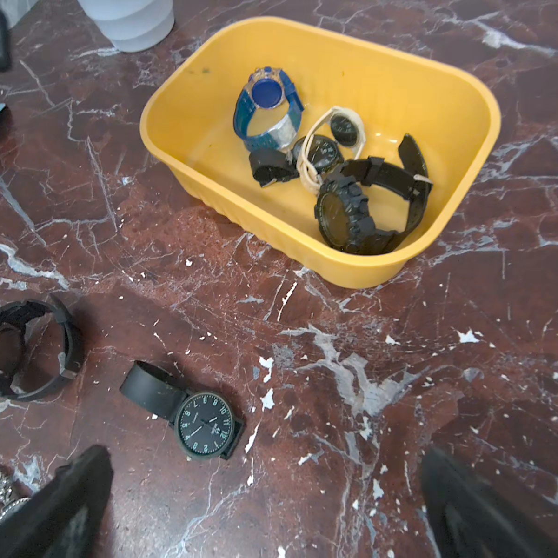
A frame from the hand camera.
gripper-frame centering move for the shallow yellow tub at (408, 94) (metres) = right: 0.112 and up: 0.101
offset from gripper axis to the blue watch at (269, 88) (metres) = right: 0.003 and up: 0.108
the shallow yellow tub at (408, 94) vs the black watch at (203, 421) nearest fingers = black watch
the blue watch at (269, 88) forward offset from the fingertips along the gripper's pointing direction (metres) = 0.286
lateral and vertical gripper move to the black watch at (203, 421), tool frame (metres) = left: 0.041 and down: 0.087
